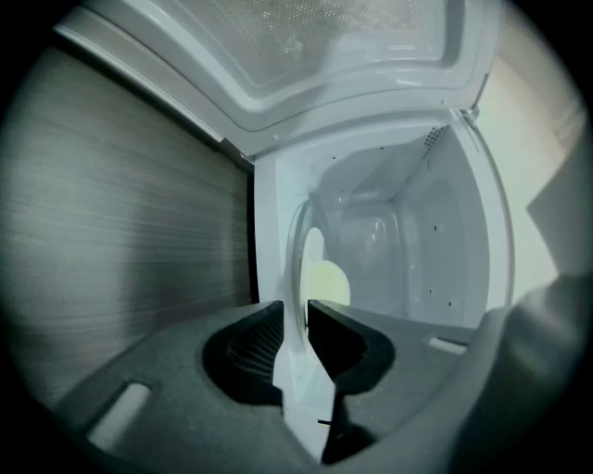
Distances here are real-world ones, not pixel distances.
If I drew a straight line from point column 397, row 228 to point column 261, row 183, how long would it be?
My estimate is 13.3 in.

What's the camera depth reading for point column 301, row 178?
It's 7.0 in away.

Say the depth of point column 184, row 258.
Maybe 3.5 in.

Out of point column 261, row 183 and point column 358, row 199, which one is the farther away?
Point column 358, row 199, by depth.

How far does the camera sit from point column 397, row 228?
It's about 12.0 in away.

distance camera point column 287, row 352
Depth: 4.7 in.

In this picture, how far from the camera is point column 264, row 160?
Around 5.5 in.

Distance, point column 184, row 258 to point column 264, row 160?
Approximately 4.8 in.

